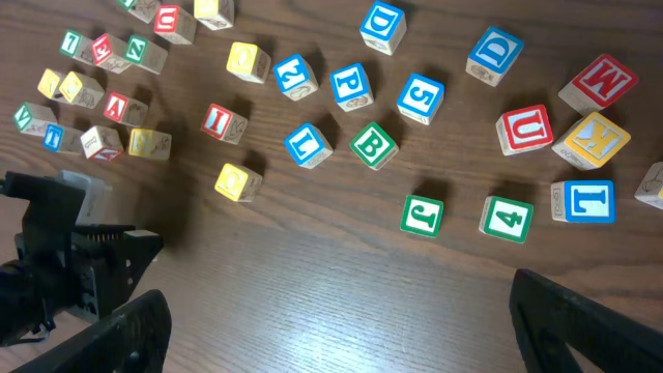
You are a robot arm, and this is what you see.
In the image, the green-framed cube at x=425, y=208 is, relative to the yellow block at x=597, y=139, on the left.
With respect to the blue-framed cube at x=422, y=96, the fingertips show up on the left side of the frame.
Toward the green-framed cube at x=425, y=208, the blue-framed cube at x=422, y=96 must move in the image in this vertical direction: down.
